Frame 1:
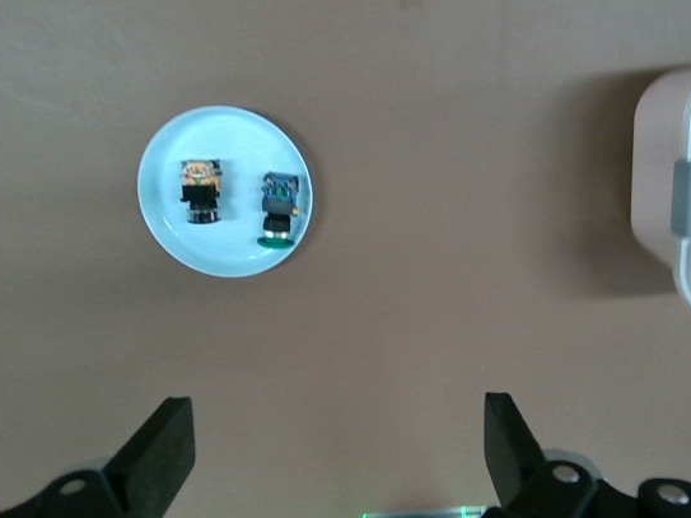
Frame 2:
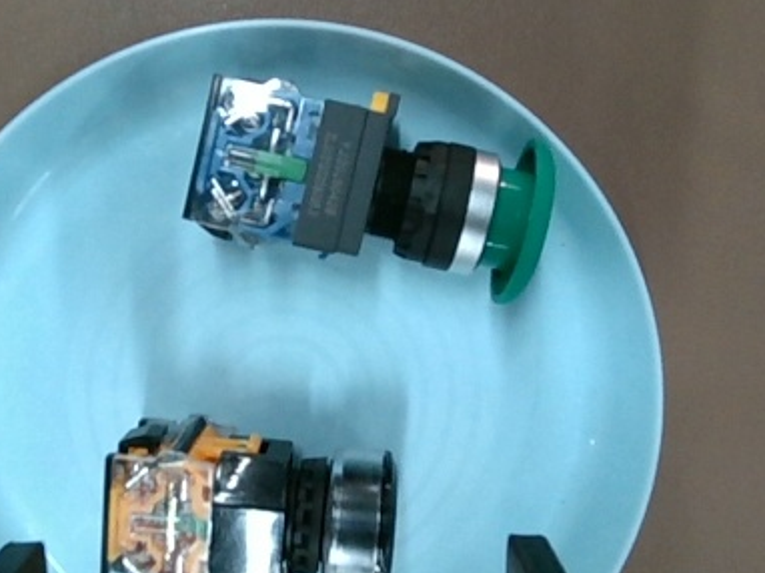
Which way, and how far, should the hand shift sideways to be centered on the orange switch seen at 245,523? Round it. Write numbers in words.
One centimetre left

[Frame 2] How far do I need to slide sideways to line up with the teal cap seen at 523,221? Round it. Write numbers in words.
Five centimetres right

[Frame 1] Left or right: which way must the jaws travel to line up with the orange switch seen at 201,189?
Left

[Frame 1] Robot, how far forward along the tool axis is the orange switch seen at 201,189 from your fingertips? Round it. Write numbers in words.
Thirty-five centimetres

